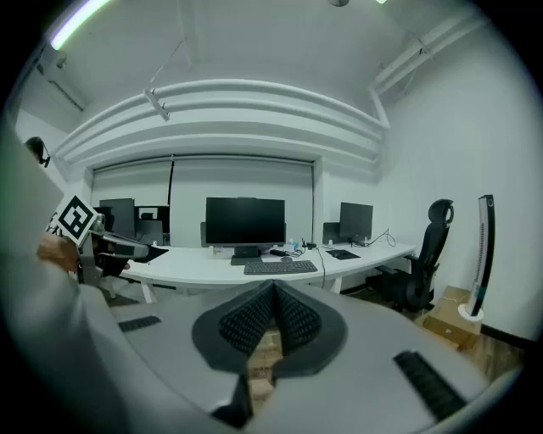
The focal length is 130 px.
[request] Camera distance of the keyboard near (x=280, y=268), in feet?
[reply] around 2.4 ft
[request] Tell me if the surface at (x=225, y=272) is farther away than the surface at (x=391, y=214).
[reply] nope
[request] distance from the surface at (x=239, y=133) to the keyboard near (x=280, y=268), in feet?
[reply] around 4.7 ft
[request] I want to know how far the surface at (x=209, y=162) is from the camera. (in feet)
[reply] around 4.6 ft
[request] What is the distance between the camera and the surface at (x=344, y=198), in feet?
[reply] around 5.0 ft
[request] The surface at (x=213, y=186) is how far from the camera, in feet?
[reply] around 4.6 ft
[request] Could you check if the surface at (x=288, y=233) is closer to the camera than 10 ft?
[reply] yep
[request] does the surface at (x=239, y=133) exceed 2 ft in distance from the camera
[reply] yep
